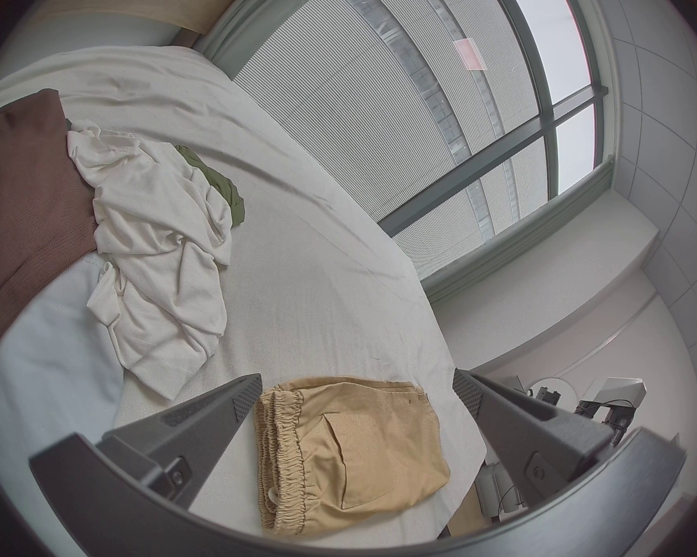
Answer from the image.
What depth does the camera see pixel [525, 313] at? 147.4 cm
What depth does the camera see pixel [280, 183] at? 48.8 cm
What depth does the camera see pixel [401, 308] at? 76.5 cm
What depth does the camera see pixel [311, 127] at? 93.9 cm
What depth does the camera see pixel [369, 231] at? 101.8 cm
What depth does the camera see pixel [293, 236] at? 42.7 cm
